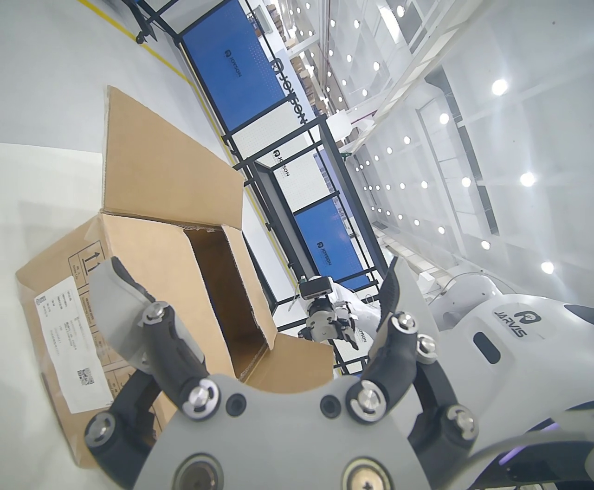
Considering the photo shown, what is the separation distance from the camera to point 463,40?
3073 millimetres

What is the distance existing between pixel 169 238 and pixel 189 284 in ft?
0.194

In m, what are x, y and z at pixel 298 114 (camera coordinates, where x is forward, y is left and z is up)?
(2.803, -0.184, 1.723)

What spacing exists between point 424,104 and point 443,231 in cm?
283.7

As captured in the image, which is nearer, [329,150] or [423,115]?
[329,150]

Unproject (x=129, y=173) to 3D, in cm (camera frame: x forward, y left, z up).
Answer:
(21.3, 15.3, 7.4)

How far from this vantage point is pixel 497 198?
3.821 metres

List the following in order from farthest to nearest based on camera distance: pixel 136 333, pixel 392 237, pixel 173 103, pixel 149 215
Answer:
1. pixel 392 237
2. pixel 173 103
3. pixel 149 215
4. pixel 136 333

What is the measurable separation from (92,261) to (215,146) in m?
2.883

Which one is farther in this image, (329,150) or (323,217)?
(323,217)

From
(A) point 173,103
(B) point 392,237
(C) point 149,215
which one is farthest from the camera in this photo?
(B) point 392,237

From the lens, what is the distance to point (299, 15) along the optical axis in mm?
4028

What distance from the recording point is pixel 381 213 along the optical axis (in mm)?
6169

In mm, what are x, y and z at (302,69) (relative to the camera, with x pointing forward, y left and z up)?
(3990, -344, 3321)

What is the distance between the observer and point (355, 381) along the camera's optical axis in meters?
0.060

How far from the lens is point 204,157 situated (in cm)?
34.3

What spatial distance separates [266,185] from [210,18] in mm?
3292

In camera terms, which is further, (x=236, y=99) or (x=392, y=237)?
(x=392, y=237)

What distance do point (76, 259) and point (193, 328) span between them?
127 millimetres

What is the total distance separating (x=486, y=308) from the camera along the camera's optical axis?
0.400 metres

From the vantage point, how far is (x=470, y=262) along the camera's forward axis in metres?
4.824

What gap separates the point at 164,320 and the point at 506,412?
0.457 m

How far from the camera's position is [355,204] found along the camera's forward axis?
35.17 inches
